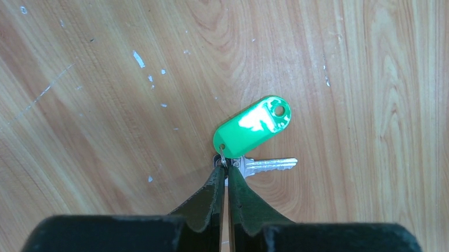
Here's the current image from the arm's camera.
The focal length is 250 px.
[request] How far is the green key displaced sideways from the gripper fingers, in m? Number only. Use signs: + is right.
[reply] 0.021
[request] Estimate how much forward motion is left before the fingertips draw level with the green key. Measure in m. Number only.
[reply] 0.019
